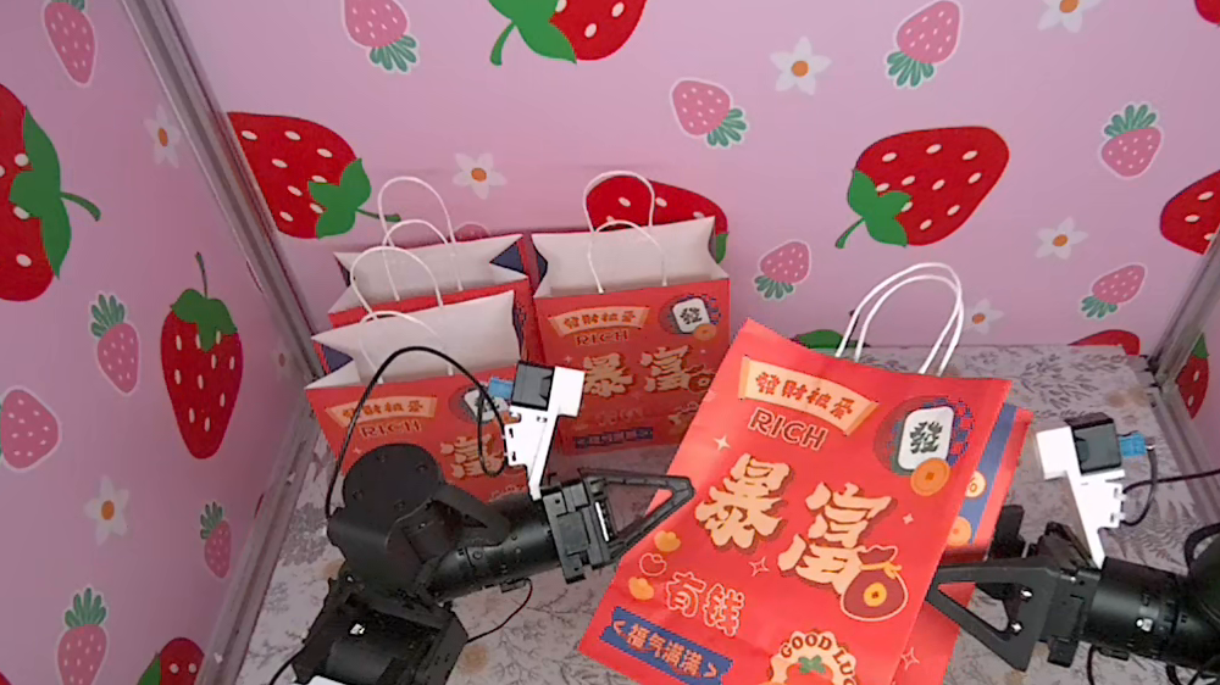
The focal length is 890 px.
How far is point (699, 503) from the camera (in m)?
0.629
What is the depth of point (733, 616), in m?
0.571
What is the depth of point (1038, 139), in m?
1.027
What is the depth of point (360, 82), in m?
0.944
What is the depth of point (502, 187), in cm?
107.1
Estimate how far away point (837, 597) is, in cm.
54.7
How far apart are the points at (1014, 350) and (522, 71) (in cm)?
75.9
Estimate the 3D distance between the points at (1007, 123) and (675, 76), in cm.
38.8
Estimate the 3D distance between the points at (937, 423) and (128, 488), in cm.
76.3
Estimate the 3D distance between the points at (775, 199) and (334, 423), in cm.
57.3
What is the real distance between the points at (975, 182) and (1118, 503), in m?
0.628
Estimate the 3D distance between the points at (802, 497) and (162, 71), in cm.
80.8
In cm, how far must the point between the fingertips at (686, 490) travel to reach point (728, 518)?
3.9
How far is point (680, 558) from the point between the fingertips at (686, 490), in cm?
5.0
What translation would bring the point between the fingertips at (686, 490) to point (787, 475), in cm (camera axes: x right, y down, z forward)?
7.0, -1.1, -1.8
